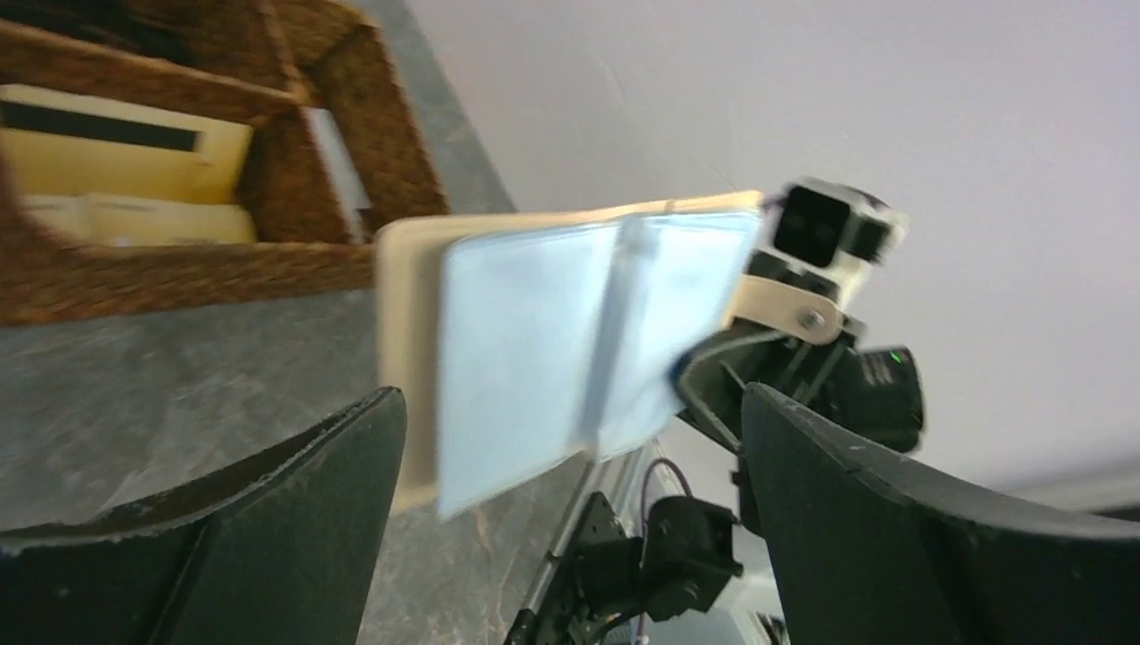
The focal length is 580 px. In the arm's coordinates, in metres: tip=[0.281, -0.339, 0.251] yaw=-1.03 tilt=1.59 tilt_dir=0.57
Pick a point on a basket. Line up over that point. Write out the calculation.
Basket: pixel (65, 281)
Where the gripper would land: (122, 579)
Error right in the picture ≈ -0.086 m
Error up in the picture ≈ 0.083 m
Picture right, in the arm's axes = (cos(yaw), sin(yaw)) = (cos(-1.03), sin(-1.03)) = (0.515, -0.857)
Picture up, in the arm's axes = (-sin(yaw), cos(yaw)) = (0.857, 0.515)
Move = error right × picture right + error up × picture up = -0.086 × (0.515, -0.857) + 0.083 × (0.857, 0.515) = (0.027, 0.116) m
Goal = tip + move = (0.281, -0.339) + (0.027, 0.116) = (0.308, -0.223) m
Distance to move = √(0.027² + 0.116²) = 0.119 m
Lined up before moving (within 0.02 m)? 0.119 ≥ 0.02, so no
